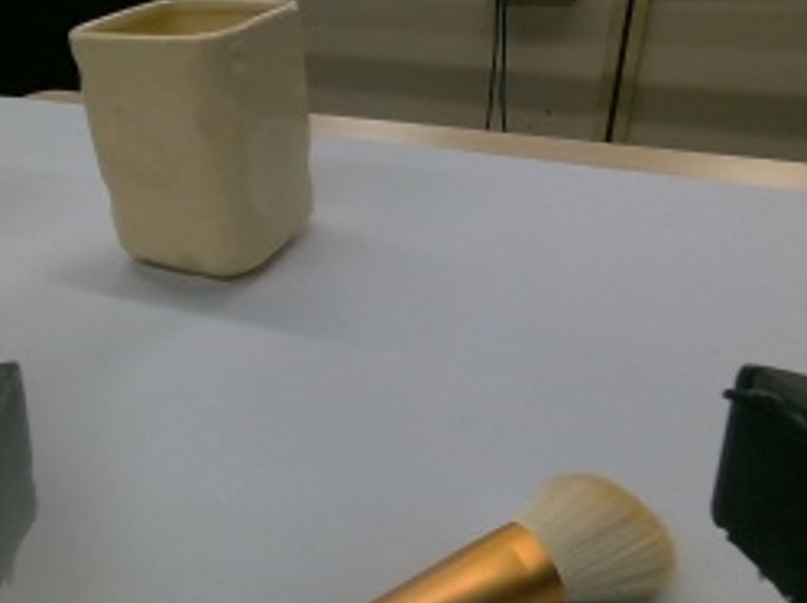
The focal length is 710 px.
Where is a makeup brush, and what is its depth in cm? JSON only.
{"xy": [581, 552], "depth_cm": 17.1}
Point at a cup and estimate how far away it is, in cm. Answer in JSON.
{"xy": [189, 59], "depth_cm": 26.8}
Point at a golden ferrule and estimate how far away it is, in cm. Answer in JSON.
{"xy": [491, 588], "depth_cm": 16.9}
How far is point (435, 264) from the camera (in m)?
0.329
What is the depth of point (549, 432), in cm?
23.0
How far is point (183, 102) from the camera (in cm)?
27.8
